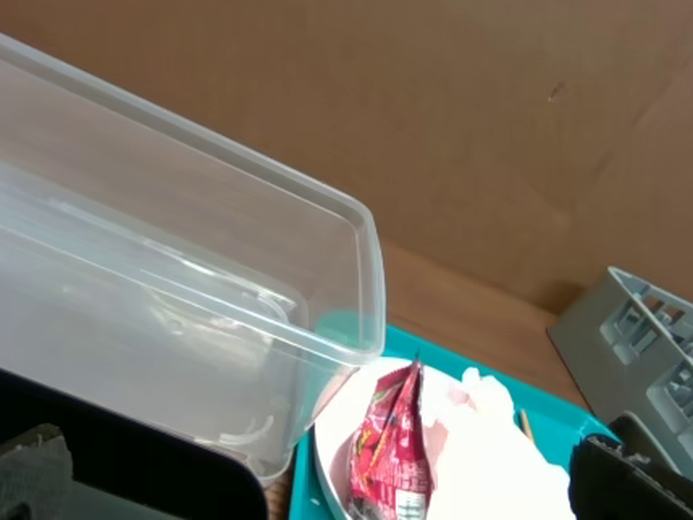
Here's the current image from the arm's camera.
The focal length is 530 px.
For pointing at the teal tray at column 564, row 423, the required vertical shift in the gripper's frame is down.
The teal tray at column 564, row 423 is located 44.1cm from the end effector's fingertips.
